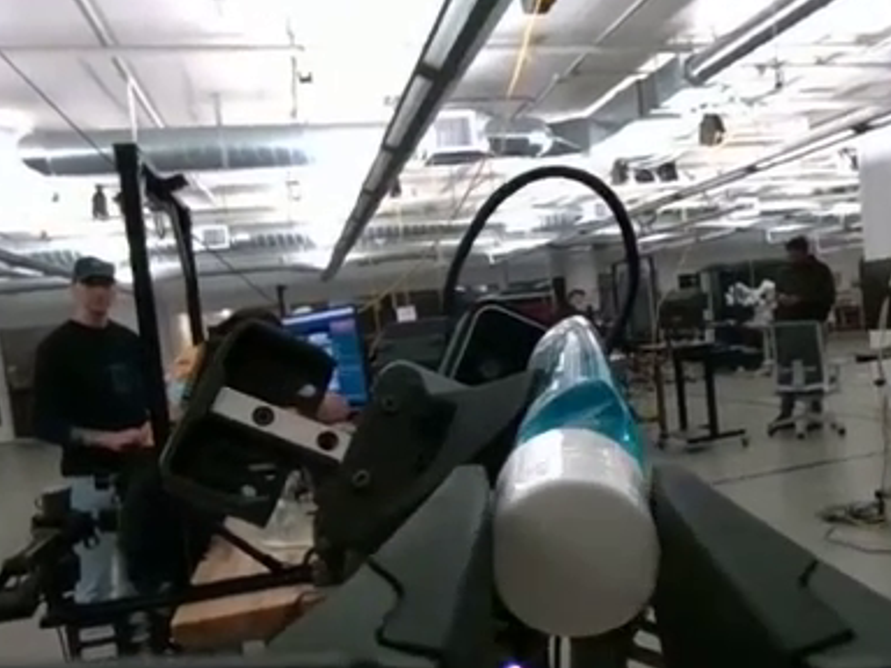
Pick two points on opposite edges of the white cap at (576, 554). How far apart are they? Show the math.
Actual size: about 2.7 cm
Endpoints: (576, 430), (576, 636)
Apparent size = 636 - 430 = 206 px
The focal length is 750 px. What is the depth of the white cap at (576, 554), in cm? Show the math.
Distance from the camera = focal length * actual size / apparent size = 750 * 2.7 / 206 = 9.8 cm
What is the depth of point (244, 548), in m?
1.748
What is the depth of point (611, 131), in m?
5.386
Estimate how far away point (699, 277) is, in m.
5.730
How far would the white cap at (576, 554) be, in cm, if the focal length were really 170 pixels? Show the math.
Distance from the camera = focal length * actual size / apparent size = 170 * 2.7 / 206 = 2.2 cm
